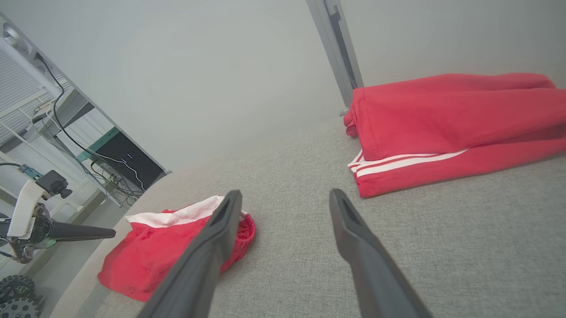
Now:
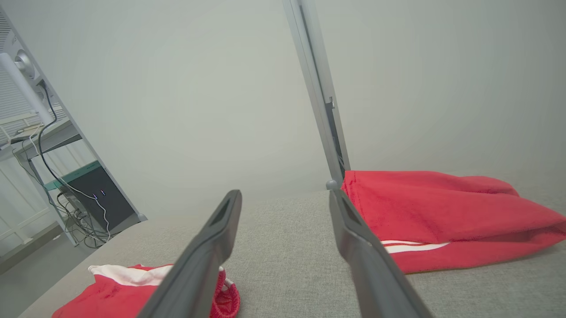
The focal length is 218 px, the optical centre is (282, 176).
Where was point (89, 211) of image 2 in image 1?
[121, 174]
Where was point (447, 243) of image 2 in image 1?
[464, 150]
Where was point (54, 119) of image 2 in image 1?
[62, 91]
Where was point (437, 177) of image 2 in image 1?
[459, 79]
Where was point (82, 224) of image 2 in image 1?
[121, 187]
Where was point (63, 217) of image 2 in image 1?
[103, 184]
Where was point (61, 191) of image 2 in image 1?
[92, 161]
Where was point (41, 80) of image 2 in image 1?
[36, 53]
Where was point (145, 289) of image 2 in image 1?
[173, 228]
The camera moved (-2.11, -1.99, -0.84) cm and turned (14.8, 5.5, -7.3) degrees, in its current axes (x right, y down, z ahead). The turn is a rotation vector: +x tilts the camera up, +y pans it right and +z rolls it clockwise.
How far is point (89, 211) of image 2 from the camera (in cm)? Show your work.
Match in image 1: (121, 174)
Lens distortion: small
With the camera's turn undone = (121, 174) rotated by (-14.8, -5.5, 7.3) degrees = (80, 209)
Parallax in x = 80 - 89 = -9 px, too small to triangulate
Estimated depth ≈ 136.7 cm
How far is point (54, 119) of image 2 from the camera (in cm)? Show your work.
Match in image 1: (62, 91)
Lens distortion: too large to triangulate
Estimated depth ≈ 97.5 cm
